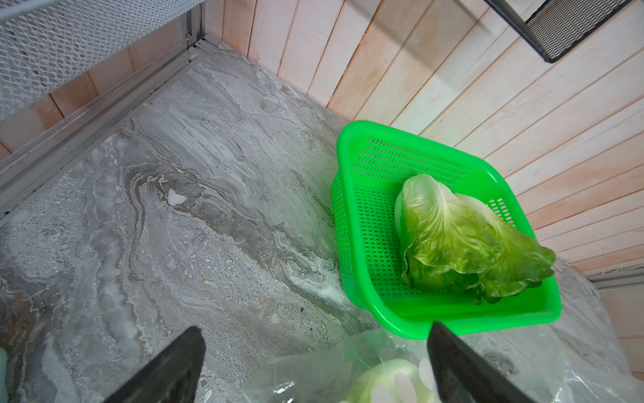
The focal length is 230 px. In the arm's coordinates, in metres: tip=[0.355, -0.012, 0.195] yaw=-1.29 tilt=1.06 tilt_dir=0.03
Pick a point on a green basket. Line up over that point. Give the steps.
Green basket: at (383, 154)
Going straight down, the gripper lands at: (248, 343)
Gap right in the image ≈ 0.164 m
Gap up in the image ≈ 0.243 m
Image right, in the arm's axes = (cos(yaw), sin(yaw)) = (cos(-1.29), sin(-1.29)) = (0.277, -0.961)
Image up, in the arm's axes = (-sin(yaw), cos(yaw)) = (0.961, 0.277)
Move = gap right × image right + gap up × image up = 0.164 × (0.277, -0.961) + 0.243 × (0.961, 0.277) = (0.279, -0.090) m
Target = tip + move = (0.355, -0.012) + (0.279, -0.090) = (0.634, -0.102) m
Distance to move = √(0.279² + (-0.090)²) = 0.293 m
Lined up already (within 0.02 m)? 0.293 ≥ 0.02, so no
